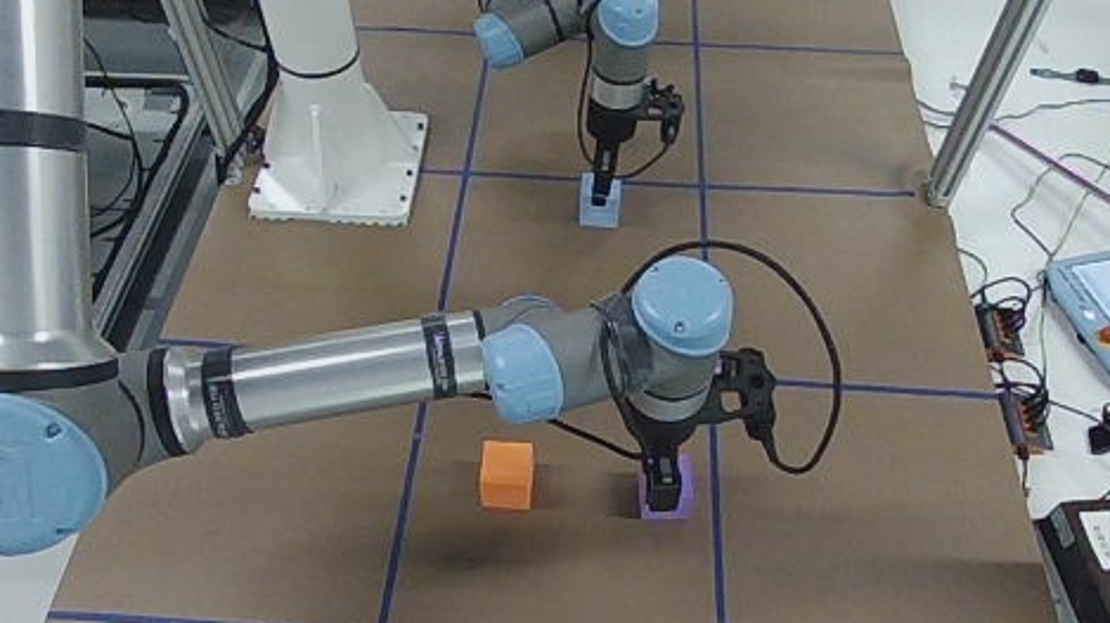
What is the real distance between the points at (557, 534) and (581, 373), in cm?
47.9
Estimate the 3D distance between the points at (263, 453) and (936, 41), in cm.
163.4
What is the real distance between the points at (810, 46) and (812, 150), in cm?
31.5
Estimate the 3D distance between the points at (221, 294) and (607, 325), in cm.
85.2
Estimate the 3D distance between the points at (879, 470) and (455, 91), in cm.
101.4
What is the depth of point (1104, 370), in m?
1.352
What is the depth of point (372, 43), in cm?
169.2
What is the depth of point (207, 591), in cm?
105.4
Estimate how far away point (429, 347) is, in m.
0.761
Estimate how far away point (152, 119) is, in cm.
267.0
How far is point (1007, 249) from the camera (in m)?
1.527
